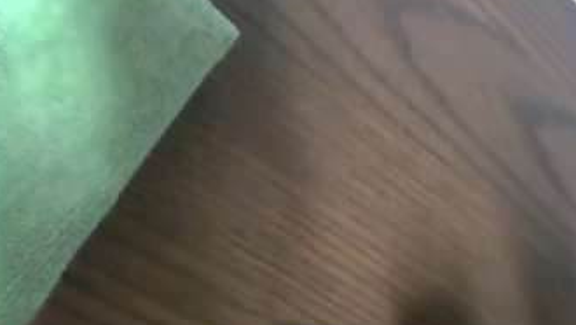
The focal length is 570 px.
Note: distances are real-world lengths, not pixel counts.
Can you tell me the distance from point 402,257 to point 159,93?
14.7cm

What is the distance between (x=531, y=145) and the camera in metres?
0.342

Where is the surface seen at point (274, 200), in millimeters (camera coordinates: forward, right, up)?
(242, -6, -16)

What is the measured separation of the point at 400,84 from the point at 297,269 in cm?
11.1

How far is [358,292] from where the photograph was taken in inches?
10.19

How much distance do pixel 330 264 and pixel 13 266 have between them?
0.467 feet

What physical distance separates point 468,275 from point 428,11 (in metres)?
0.140

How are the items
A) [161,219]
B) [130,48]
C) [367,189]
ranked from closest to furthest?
1. [130,48]
2. [161,219]
3. [367,189]

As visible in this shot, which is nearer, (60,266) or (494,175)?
(60,266)

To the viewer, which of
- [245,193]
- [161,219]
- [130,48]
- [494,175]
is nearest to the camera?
[130,48]

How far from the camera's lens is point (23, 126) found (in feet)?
0.520

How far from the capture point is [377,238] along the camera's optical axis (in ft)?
0.883

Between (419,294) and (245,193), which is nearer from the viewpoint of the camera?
(245,193)

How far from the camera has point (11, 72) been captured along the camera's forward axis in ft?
0.523

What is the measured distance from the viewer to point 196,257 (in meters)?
0.219

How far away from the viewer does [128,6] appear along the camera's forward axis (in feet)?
0.610

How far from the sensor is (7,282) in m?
0.144

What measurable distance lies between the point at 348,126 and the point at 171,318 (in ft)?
0.396

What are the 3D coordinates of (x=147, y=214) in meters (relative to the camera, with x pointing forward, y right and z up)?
(0.211, -0.054, -0.020)

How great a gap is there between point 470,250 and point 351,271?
7.8cm

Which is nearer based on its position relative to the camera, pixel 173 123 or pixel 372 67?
pixel 173 123

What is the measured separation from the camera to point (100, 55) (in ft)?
0.580

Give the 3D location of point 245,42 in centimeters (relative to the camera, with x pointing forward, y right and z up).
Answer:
(24.7, -1.9, 5.1)
